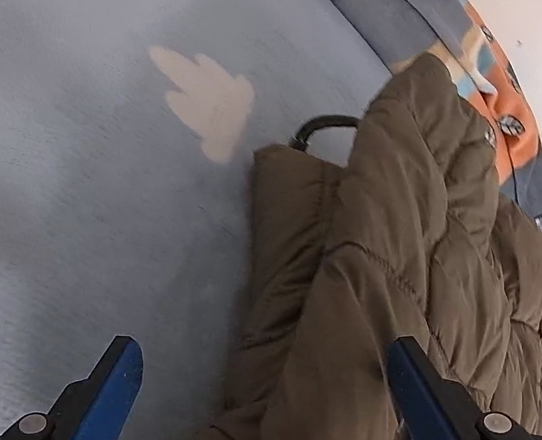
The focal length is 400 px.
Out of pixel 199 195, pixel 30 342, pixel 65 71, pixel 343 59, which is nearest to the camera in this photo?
pixel 30 342

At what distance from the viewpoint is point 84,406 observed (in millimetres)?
73

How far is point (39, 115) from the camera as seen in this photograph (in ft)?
0.492

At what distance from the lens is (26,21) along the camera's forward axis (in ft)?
0.509

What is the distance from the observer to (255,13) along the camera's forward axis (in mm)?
309

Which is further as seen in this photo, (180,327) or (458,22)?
(458,22)

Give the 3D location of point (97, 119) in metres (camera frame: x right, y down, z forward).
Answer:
(-0.082, -0.049, 0.173)

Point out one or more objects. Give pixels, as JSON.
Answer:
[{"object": "olive-brown quilted puffer jacket", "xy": [373, 355]}]

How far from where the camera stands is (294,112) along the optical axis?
0.298m

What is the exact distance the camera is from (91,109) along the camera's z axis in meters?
0.172

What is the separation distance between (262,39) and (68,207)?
0.224m

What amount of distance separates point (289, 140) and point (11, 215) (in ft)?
0.644

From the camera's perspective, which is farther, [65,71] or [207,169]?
[207,169]

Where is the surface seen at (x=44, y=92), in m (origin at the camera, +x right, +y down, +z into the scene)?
(-0.103, -0.060, 0.155)

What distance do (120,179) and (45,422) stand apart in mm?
125

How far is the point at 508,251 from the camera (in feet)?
0.832

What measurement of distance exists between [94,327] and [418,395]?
11.9cm

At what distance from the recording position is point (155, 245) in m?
0.175
